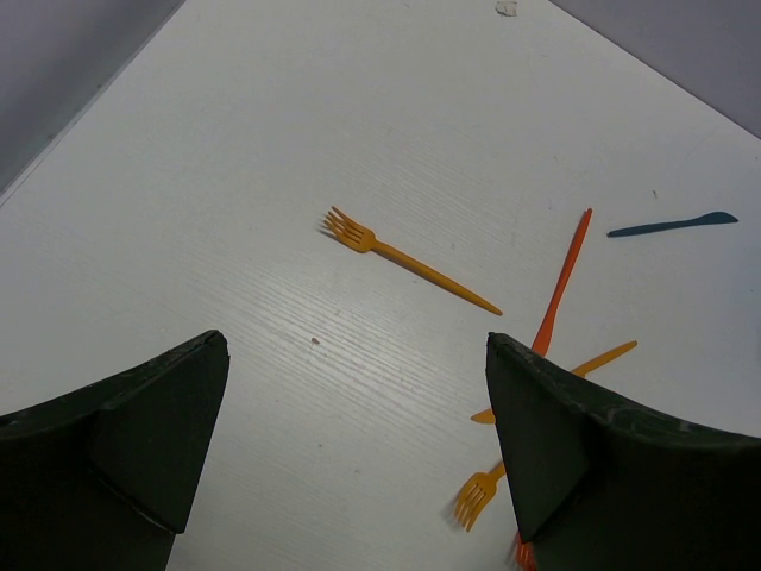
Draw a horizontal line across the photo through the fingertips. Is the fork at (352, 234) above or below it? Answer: Above.
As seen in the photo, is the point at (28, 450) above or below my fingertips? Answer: Below.
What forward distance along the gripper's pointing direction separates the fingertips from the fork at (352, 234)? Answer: 0.209m.
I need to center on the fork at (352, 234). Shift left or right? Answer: Left.
